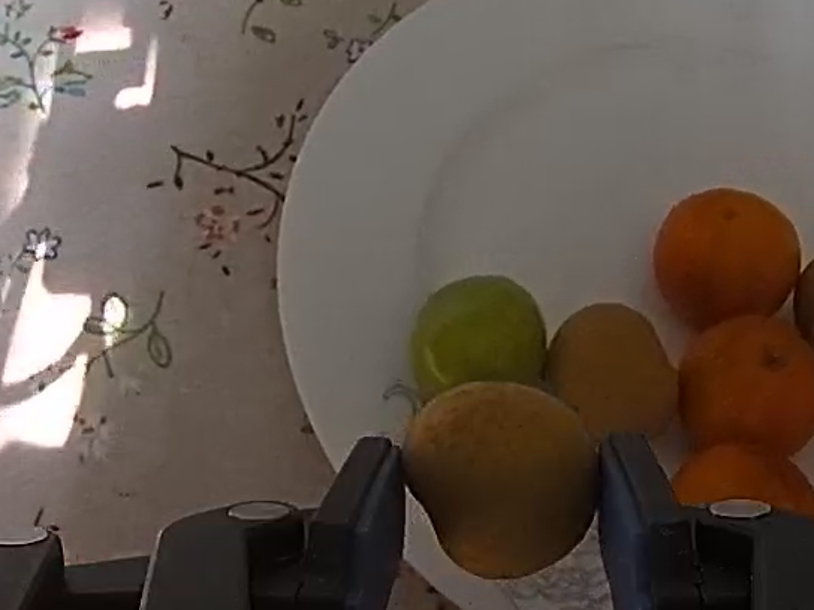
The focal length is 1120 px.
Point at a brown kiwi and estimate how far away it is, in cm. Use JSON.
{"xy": [614, 367], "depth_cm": 21.8}
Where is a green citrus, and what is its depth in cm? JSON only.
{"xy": [479, 337], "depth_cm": 21.3}
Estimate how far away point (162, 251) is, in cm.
24.8
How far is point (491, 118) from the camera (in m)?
0.276
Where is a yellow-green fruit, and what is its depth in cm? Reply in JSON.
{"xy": [502, 494], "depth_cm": 13.9}
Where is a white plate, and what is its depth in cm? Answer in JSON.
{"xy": [659, 60], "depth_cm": 29.6}
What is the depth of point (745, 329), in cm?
22.6
